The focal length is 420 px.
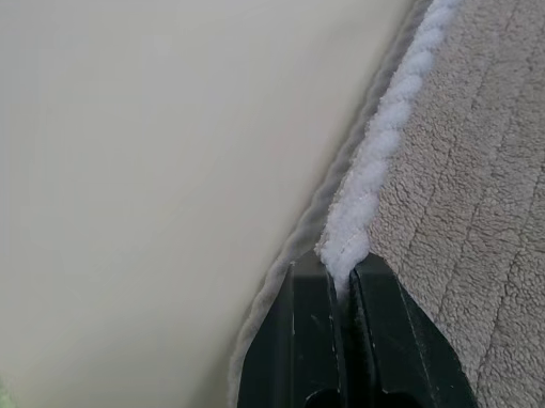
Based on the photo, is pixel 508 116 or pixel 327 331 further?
pixel 508 116

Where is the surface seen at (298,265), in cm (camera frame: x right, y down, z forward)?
(0.5, 1.2, 7.9)

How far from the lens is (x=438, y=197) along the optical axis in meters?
0.10

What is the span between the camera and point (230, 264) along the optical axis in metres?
0.13

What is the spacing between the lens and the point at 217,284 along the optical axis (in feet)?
0.41

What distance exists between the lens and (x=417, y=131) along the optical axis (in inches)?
4.46

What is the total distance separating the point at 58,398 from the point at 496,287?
0.12m

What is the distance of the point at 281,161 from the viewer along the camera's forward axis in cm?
13.9

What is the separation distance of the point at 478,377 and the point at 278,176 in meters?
0.08

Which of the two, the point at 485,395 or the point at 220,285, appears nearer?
the point at 485,395

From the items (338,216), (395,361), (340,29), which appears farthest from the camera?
(340,29)

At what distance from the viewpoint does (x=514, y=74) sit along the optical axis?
12.0cm

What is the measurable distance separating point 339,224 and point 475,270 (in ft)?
0.11

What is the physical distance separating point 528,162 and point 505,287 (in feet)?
0.12

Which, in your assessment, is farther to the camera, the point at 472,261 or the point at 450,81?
the point at 450,81

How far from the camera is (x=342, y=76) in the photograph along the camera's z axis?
14.9 centimetres

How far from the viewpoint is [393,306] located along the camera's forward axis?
0.07 meters

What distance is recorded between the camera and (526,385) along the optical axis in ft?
0.25

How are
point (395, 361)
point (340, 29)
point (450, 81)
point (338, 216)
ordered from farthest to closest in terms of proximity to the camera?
point (340, 29) → point (450, 81) → point (338, 216) → point (395, 361)

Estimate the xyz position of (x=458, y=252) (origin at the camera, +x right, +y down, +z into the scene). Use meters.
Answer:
(0.043, 0.011, 0.095)

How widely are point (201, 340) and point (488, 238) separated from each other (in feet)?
0.26

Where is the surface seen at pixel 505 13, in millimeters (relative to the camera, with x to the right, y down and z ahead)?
(75, -61, 132)

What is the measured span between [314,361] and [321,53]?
13.4cm
